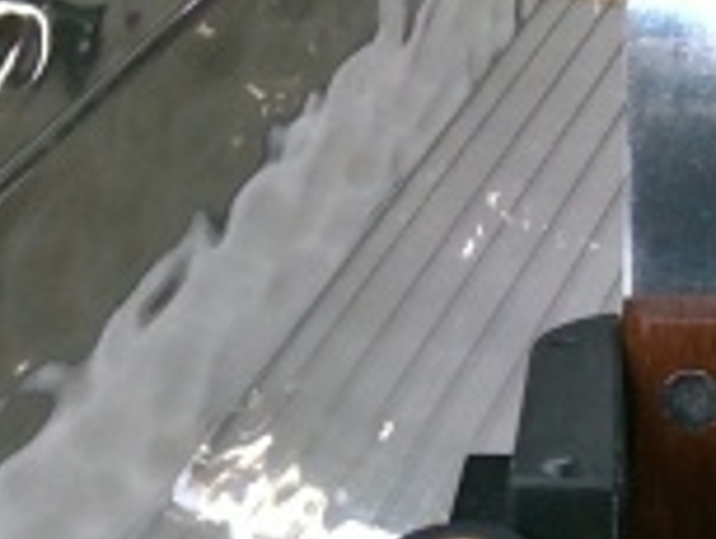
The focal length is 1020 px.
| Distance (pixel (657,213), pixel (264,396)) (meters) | 0.135 |
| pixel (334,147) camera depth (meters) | 0.220 |
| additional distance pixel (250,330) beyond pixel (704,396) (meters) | 0.127 |
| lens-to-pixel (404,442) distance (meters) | 0.198 |
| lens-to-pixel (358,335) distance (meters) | 0.218 |
